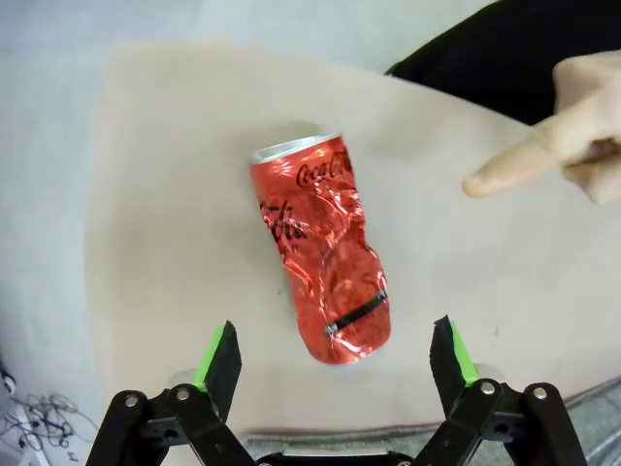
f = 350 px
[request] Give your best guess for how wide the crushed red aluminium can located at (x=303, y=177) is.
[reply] The real width of the crushed red aluminium can located at (x=303, y=177) is roughly 43 mm.
